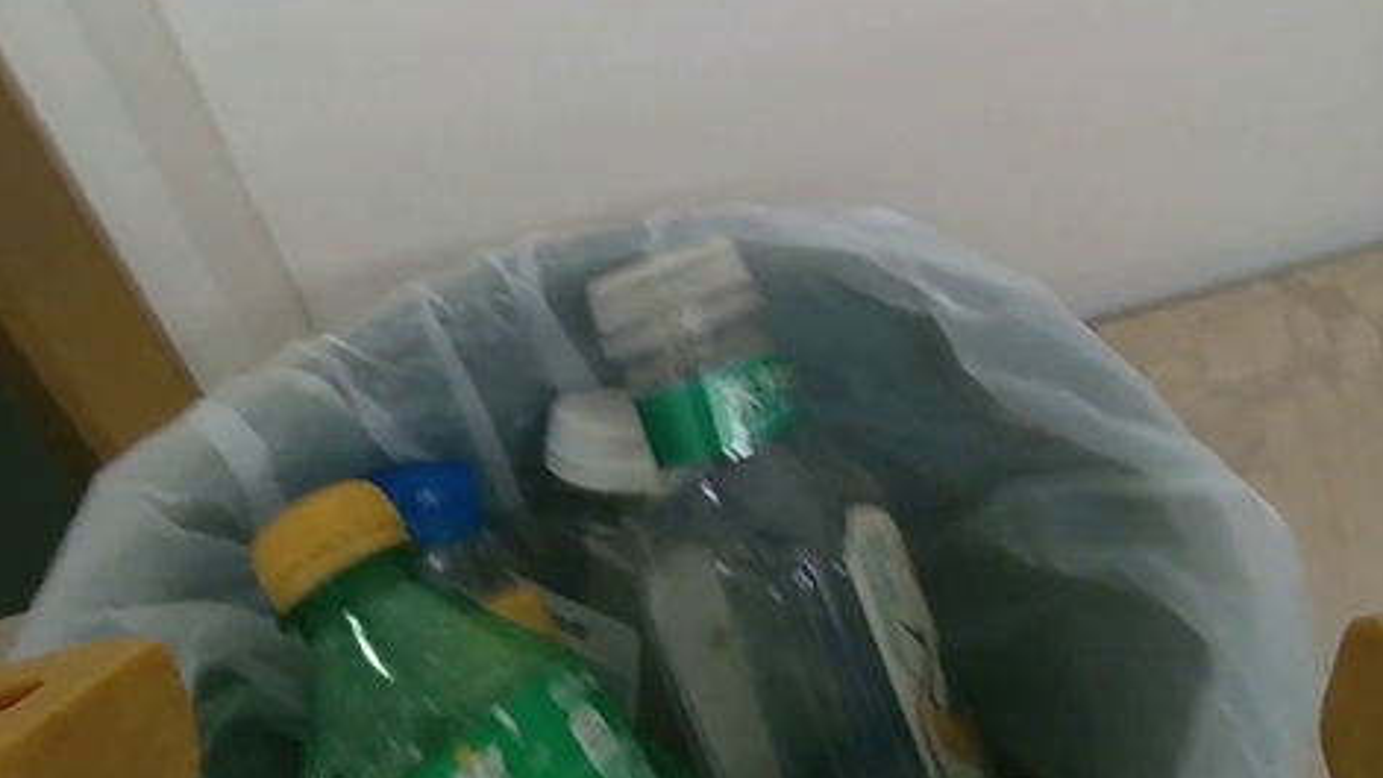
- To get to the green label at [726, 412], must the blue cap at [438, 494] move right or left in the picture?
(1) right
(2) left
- 1
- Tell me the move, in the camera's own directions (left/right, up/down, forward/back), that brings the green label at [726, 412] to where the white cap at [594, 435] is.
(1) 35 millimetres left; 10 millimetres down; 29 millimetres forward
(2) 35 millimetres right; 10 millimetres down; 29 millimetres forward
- 1
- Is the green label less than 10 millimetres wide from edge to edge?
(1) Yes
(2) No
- 2
